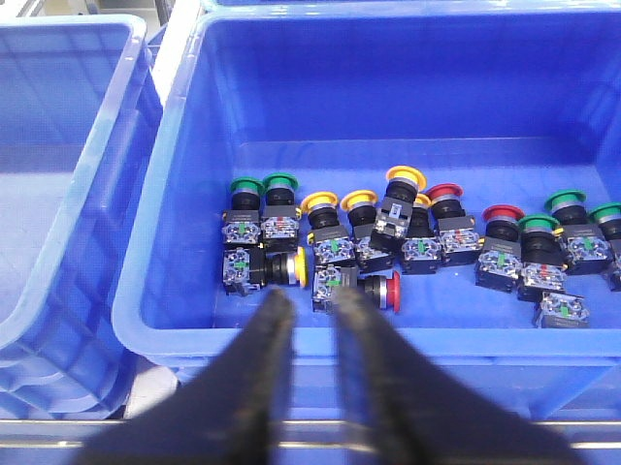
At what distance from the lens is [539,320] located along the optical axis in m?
0.398

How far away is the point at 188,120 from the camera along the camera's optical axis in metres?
0.369

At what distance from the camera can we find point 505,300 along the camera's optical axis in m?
0.429

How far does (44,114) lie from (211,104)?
0.694 feet

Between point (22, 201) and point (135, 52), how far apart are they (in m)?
0.220

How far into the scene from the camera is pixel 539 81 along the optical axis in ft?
1.576

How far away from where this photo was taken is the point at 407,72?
471 mm

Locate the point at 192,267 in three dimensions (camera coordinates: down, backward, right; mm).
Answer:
(42, -365, -91)

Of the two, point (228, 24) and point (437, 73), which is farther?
point (437, 73)

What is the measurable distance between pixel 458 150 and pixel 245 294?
0.286 meters

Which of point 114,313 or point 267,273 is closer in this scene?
point 114,313

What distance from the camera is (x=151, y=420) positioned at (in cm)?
6.0

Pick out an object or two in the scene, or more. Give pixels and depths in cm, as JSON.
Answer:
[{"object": "red button", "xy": [393, 292], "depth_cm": 40.9}, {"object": "yellow button", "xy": [302, 268], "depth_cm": 42.2}]

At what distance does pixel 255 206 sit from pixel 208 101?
107 millimetres

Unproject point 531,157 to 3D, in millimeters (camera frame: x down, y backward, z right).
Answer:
(-61, -528, 241)

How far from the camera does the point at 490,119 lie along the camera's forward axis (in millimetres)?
521

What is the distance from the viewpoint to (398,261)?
17.61 inches

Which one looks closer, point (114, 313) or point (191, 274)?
point (114, 313)
